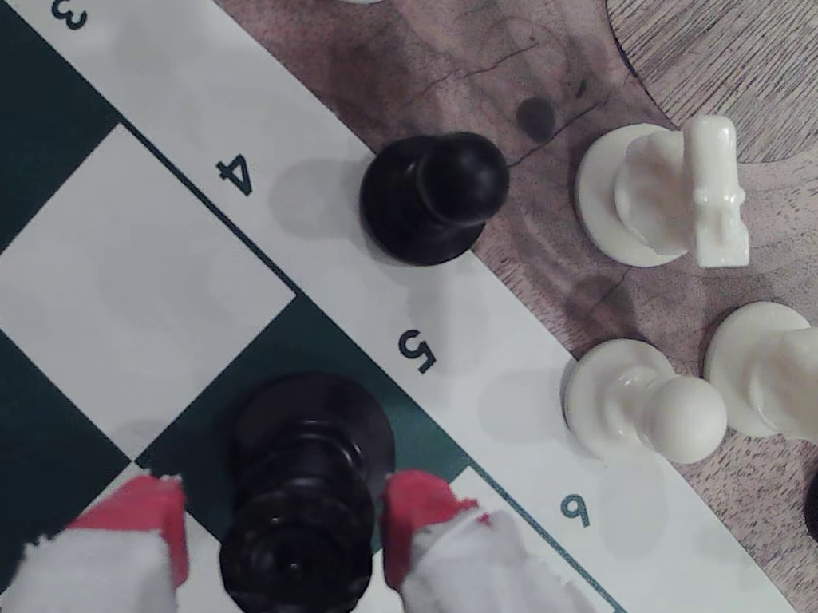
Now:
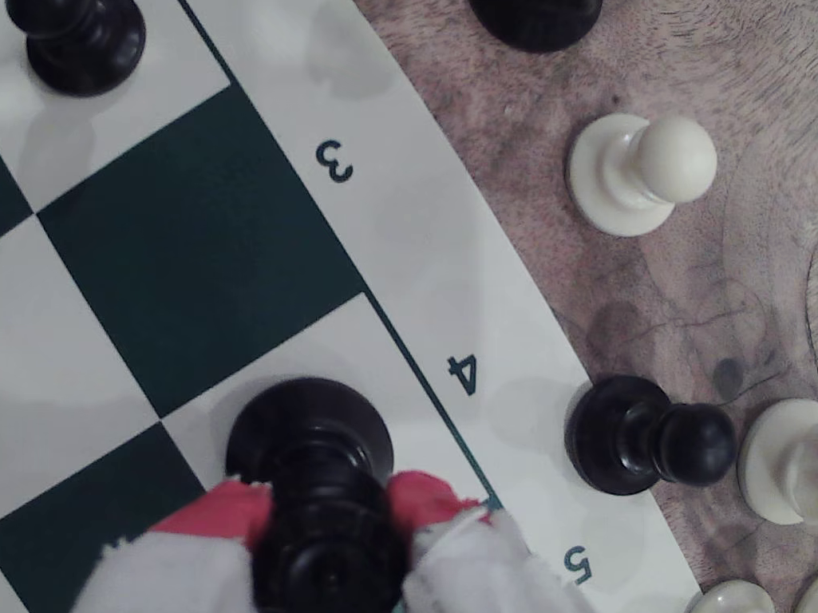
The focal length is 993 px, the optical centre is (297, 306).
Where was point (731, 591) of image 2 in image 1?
[608, 351]
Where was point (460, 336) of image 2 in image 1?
[223, 140]
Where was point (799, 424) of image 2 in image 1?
[623, 147]
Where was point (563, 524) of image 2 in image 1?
[385, 308]
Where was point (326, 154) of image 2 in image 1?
[60, 8]
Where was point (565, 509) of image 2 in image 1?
[383, 292]
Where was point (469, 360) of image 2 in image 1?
[238, 160]
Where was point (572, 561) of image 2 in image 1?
[408, 347]
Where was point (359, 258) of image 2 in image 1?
[110, 93]
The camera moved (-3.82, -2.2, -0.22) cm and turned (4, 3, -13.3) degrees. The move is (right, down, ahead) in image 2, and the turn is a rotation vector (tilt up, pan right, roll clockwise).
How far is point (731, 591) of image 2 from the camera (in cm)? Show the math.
Match in image 1: (608, 351)
Lens distortion: too large to triangulate
Depth by eye ≈ 14.5 cm
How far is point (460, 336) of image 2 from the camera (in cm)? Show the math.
Match in image 1: (223, 140)
Lens distortion: small
Corrected for the turn = (223, 140) rotated by (-4, -3, 13.3) degrees = (204, 191)
Parallax in x = 204 − 460 = -256 px
Pixels from centre = 204 − 297 = -93 px
Depth = (focal length × move right − pixels from centre × move ahead) ÷ parallax = (993 × (-3.82) − (-93) × (-0.22)) ÷ (-256) = (-3793.26 − 20.46) ÷ (-256) = -3813.72 ÷ (-256) = 14.9 cm
